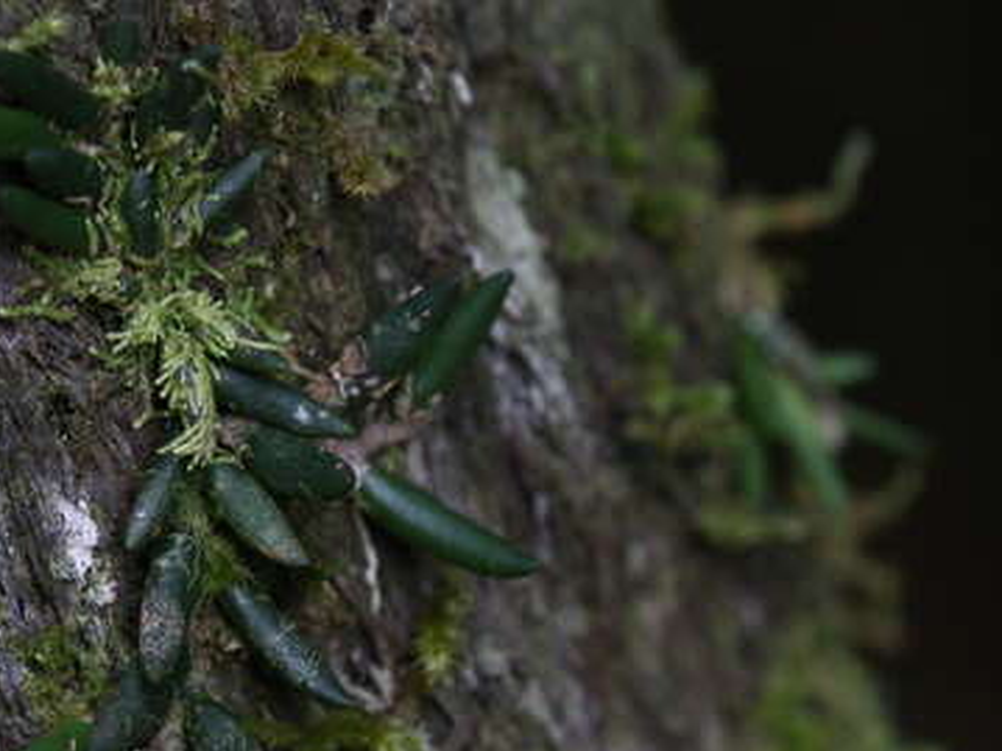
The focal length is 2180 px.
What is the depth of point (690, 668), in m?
0.35
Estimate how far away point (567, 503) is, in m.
0.32
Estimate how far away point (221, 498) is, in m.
0.27
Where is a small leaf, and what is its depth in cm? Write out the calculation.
Location: (439, 526)
Opposite edges: (358, 487), (528, 573)
Size in pixels = sqrt((528 - 358)^2 + (573 - 487)^2) = 191 px
Actual size: about 2.5 cm
Depth = focal length * actual size / size in pixels = 2180 * 2.5 / 191 = 28.5 cm
